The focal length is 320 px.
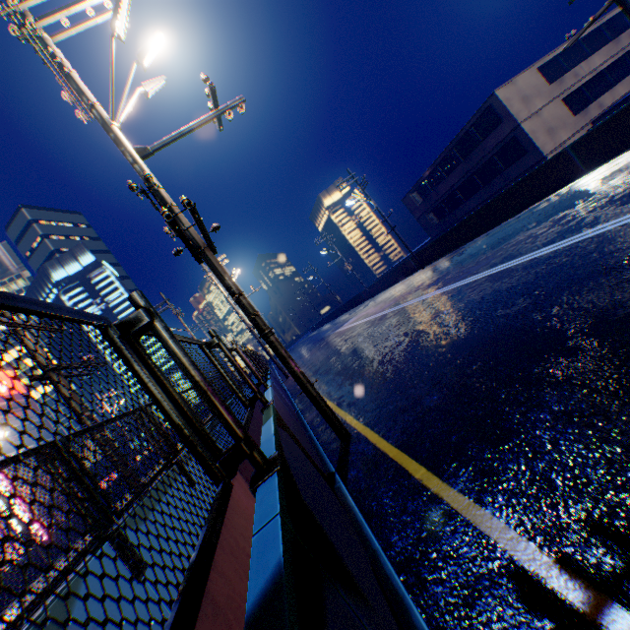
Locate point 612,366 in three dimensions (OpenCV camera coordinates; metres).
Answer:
(2.59, 0.45, 2.74)

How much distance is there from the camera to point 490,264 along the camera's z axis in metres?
9.70

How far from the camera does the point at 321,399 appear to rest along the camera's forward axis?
209 inches

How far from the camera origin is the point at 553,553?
180cm

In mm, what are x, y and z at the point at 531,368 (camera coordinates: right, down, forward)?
(2414, 599, 3520)

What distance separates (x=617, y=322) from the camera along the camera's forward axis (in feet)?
10.6

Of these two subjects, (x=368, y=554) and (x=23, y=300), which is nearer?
(x=23, y=300)

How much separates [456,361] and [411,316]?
5925 millimetres

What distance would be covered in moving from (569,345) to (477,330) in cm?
219

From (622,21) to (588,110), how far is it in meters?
10.6

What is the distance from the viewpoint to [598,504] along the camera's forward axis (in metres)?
1.87

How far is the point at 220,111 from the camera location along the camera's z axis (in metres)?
5.77

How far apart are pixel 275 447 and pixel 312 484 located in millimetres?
649

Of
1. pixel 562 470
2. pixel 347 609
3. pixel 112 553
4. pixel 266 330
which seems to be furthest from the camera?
pixel 266 330

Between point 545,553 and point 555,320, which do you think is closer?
point 545,553

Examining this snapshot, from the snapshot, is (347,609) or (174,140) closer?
(347,609)

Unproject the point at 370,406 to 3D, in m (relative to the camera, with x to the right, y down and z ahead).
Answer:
(1.04, 1.70, 5.89)

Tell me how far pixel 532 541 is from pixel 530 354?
94.8 inches

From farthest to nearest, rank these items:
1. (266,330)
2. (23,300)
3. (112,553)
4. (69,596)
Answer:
(266,330) → (112,553) → (23,300) → (69,596)

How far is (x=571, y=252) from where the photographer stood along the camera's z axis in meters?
5.88

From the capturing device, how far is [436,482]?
9.64 feet

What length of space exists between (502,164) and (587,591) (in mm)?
31793

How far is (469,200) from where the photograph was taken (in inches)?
1198
